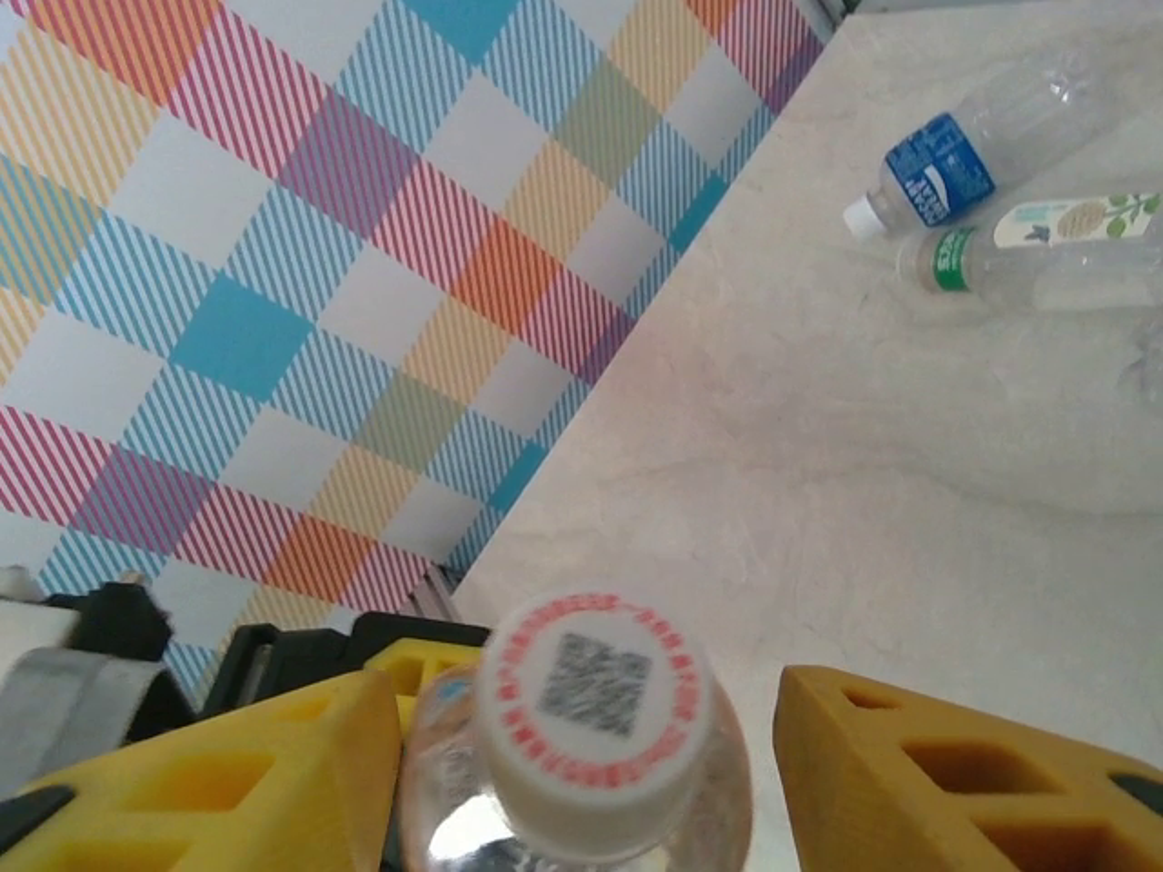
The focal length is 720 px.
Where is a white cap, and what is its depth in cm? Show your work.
Position in the image: (595, 691)
Edges: (477, 727), (711, 727)
Apparent size = 711 − 477 = 234 px
True size ≈ 2.6 cm
Distance = focal length × true size ÷ apparent size = 720 × 2.6 ÷ 234 = 8.0 cm
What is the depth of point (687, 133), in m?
0.722
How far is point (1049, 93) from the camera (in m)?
0.436
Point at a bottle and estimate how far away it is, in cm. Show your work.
Position in the image: (1031, 117)
Edges: (952, 109), (999, 187)
Apparent size = √((999 − 952)² + (187 − 109)²) = 91 px
True size ≈ 6.2 cm
Distance = focal length × true size ÷ apparent size = 720 × 6.2 ÷ 91 = 49.1 cm
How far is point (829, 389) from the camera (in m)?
0.522
